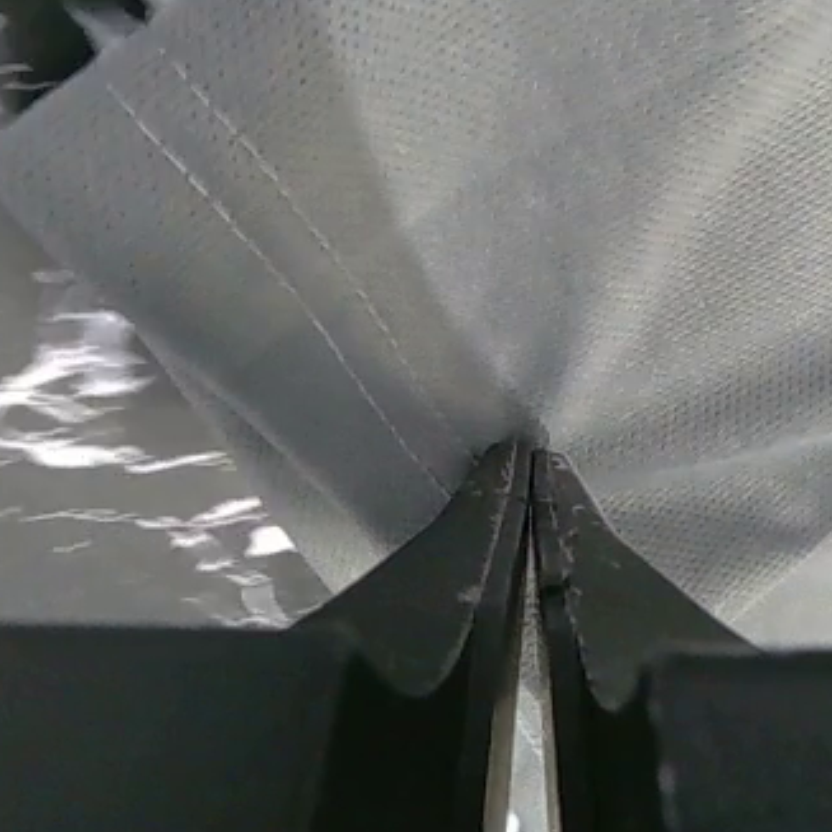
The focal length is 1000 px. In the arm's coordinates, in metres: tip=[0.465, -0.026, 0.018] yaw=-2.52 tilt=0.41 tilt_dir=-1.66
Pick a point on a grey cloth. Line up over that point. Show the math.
Grey cloth: pixel (812, 118)
Spot straight below the gripper: (518, 460)
Error right in the picture ≈ 0.039 m
Error up in the picture ≈ 0.052 m
Picture right, in the arm's axes = (cos(yaw), sin(yaw)) = (cos(-2.52), sin(-2.52)) = (-0.813, -0.582)
Picture up, in the arm's axes = (-sin(yaw), cos(yaw)) = (0.582, -0.813)
Move = error right · picture right + error up · picture up = 0.039 · (-0.813, -0.582) + 0.052 · (0.582, -0.813) = (-0.001, -0.065) m
Target = tip + move = (0.465, -0.026) + (-0.001, -0.065) = (0.464, -0.091) m
Distance to move = √((-0.001)² + (-0.065)²) = 0.065 m
Lined up already (within 0.02 m)? 0.065 ≥ 0.02, so no
